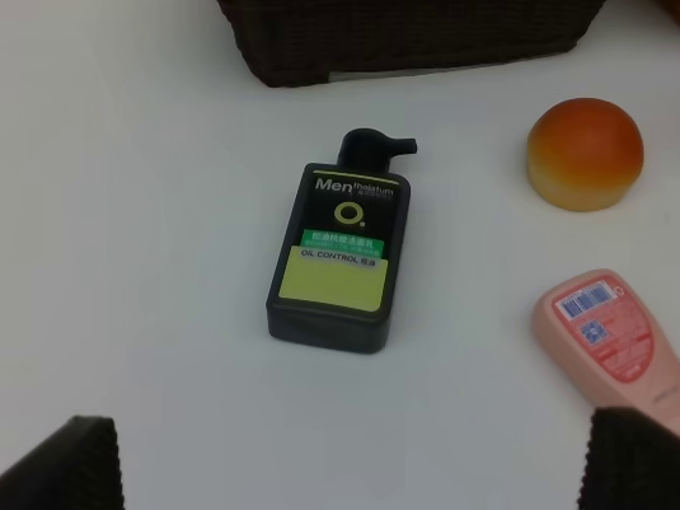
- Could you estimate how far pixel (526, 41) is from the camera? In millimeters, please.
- 529 mm
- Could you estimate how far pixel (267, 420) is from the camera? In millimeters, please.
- 394 mm
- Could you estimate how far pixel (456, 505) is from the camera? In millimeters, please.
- 371 mm
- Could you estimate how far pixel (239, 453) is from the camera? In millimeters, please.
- 383 mm
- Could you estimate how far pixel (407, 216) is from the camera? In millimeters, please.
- 429 mm
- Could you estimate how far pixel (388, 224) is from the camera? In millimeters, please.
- 422 mm
